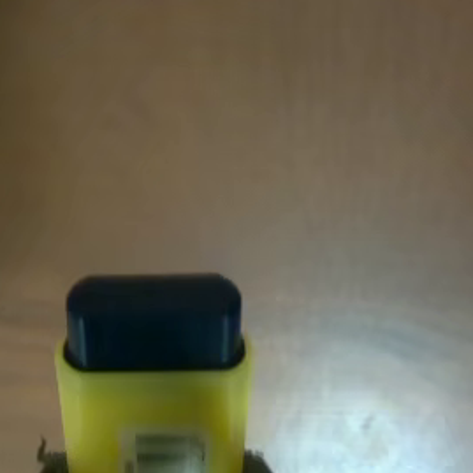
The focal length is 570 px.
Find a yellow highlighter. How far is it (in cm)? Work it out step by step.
Position in the image: (153, 354)
Opposite edges: (65, 433), (243, 433)
Apparent size = 243 - 65 = 178 px
True size ≈ 2.4 cm
Depth = focal length · true size / apparent size = 570 · 2.4 / 178 = 7.7 cm
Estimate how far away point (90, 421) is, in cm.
7.4
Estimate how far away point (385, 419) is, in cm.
23.7
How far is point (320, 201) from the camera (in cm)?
21.4
